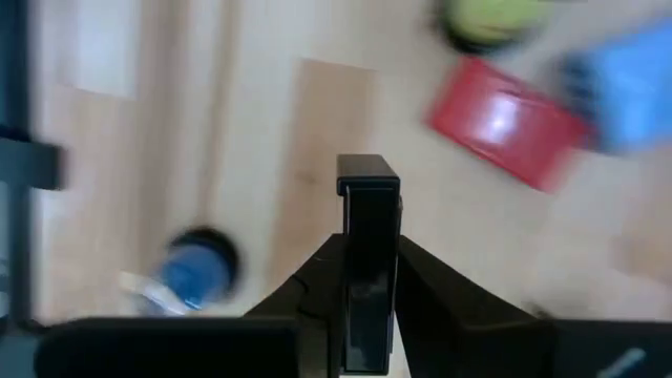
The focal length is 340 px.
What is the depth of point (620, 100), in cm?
13.0
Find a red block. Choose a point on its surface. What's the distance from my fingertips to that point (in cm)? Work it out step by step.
Where the fingertips would meet: pixel (369, 249), depth ~ 10.9 cm
Red block: pixel (498, 117), depth ~ 14.7 cm
Ahead = object depth - fingertip depth = 14.7 - 10.9 = 3.8 cm
Right of the fingertips ~ 6.0 cm
Down from the fingertips ~ -5.1 cm
Straight-line distance = sqrt(ahead**2 + right**2 + down**2) = sqrt(3.8**2 + 6.0**2 + (-5.1)**2) = 8.7 cm
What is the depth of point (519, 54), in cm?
15.5
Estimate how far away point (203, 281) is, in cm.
17.2
